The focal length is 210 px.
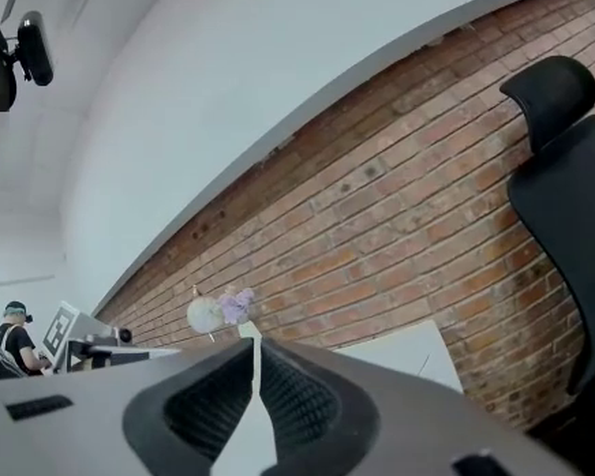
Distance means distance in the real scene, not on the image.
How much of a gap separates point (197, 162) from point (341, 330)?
767mm

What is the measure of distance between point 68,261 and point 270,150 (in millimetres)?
2996

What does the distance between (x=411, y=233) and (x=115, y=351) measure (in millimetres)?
663

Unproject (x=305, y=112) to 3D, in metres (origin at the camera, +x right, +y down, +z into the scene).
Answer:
(0.033, -0.363, 0.552)

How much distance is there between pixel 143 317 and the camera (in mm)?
1131

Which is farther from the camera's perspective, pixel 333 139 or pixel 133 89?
pixel 133 89

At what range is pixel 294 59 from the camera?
50.4 cm

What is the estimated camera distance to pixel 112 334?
17.5cm

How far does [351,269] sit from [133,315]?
1.597m

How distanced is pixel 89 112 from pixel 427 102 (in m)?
2.611

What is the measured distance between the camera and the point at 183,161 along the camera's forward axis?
27.02 inches

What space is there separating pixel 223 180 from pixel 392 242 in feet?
1.888

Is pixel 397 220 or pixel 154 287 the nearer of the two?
pixel 397 220

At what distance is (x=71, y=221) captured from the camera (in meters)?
1.461

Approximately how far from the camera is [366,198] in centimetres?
60.7

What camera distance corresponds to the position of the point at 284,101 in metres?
0.526

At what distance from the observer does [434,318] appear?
549mm

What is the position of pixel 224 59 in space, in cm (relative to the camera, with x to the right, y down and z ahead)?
(-24.1, -67.4, 59.3)

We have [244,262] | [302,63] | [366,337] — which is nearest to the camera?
[302,63]

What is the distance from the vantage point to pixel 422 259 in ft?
1.838

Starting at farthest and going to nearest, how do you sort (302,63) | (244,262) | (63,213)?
(63,213) → (244,262) → (302,63)

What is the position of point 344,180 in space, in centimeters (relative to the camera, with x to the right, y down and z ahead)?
(14.6, -17.4, 62.7)
